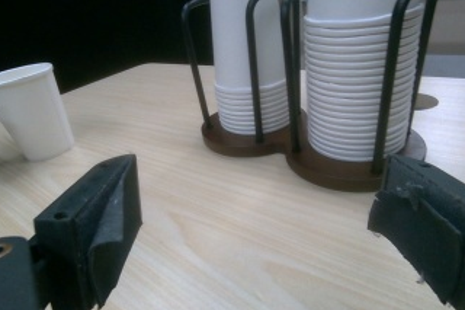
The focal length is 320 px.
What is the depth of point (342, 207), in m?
0.211
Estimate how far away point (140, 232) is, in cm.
22.0
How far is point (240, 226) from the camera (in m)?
0.211
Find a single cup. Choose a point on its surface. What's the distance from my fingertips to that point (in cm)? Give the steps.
Where the fingertips would meet: pixel (255, 168), depth ≈ 11.2 cm
Single cup: pixel (28, 109), depth ≈ 31.2 cm
Forward = object depth - fingertip depth = 31.2 - 11.2 = 20.0 cm
Right of the fingertips ≈ -21.0 cm
Down from the fingertips ≈ -4.6 cm
Total distance = √(forward² + right² + down²) = √(20.0² + (-21.0)² + (-4.6)²) = 29.4 cm
